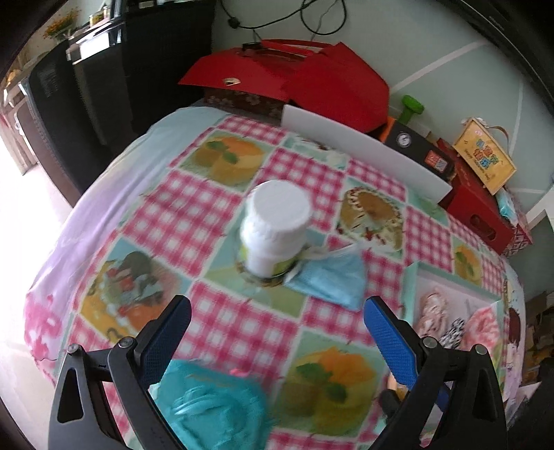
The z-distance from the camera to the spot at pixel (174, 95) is 0.468 m.
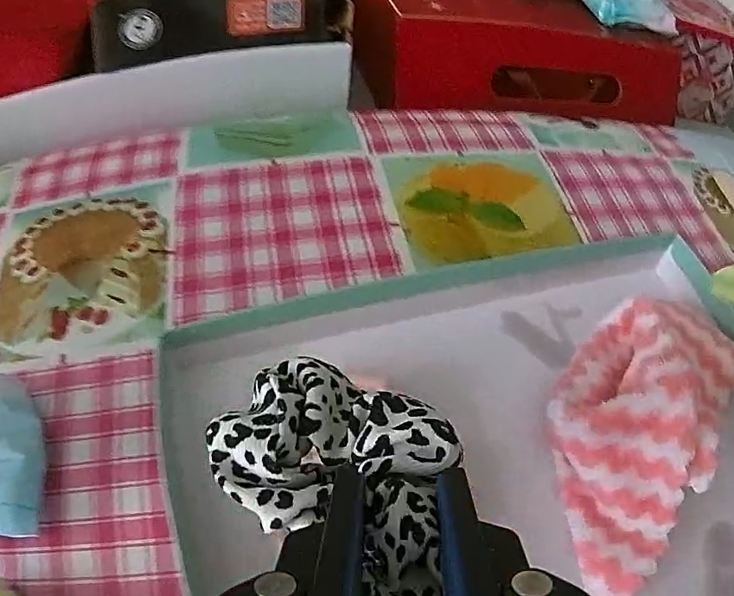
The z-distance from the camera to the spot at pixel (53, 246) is 0.282 m.
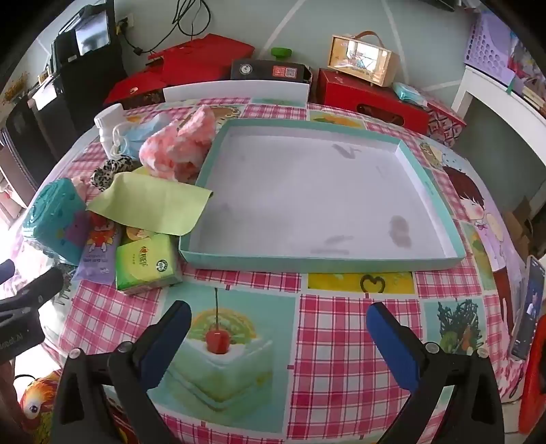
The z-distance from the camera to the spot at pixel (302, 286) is 0.176 m.
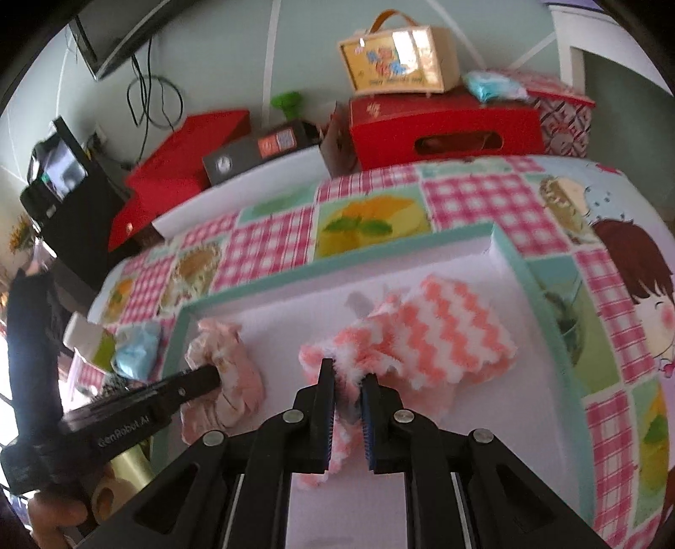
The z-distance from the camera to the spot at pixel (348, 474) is 0.129 m.
